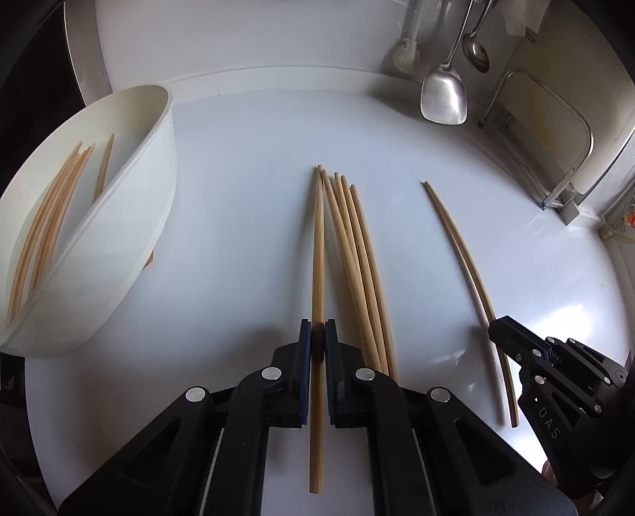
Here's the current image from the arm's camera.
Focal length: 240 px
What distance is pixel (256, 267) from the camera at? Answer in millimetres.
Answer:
It's roughly 156 mm from the lens.
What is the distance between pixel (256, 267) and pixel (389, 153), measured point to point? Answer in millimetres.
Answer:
Straight line: 187 mm.
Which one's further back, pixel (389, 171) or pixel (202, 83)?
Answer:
Looks like pixel (202, 83).
